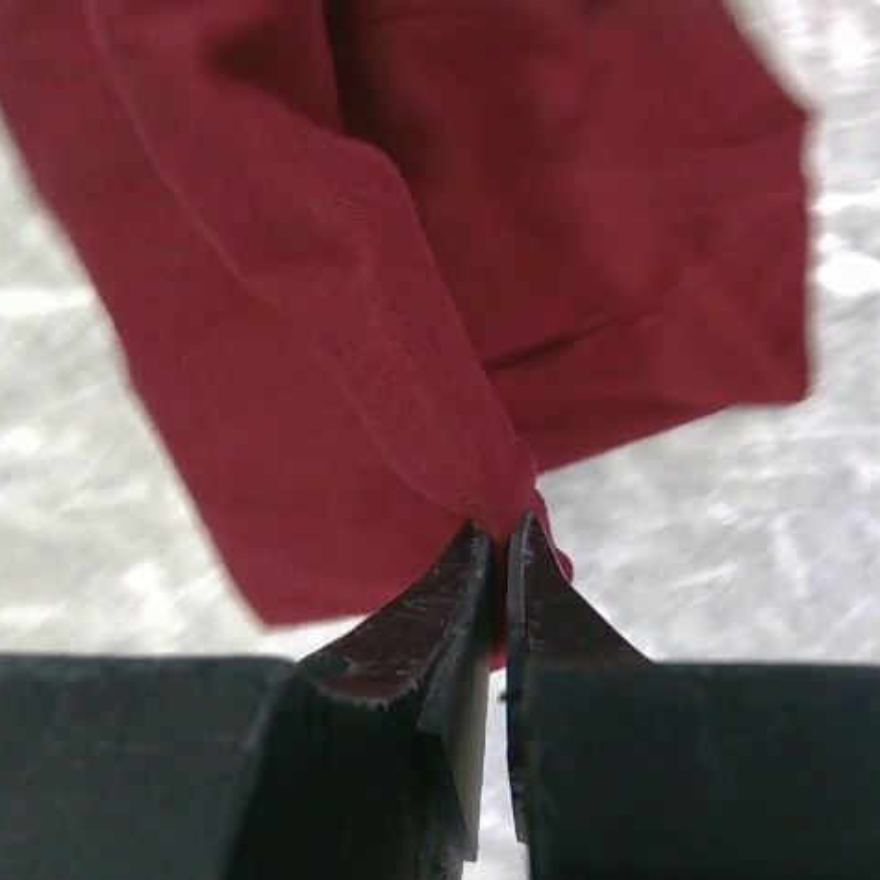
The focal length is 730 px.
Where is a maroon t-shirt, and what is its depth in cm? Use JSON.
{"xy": [417, 254], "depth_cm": 12.8}
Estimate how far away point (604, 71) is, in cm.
23.6
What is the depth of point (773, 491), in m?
0.293
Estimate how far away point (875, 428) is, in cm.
28.7
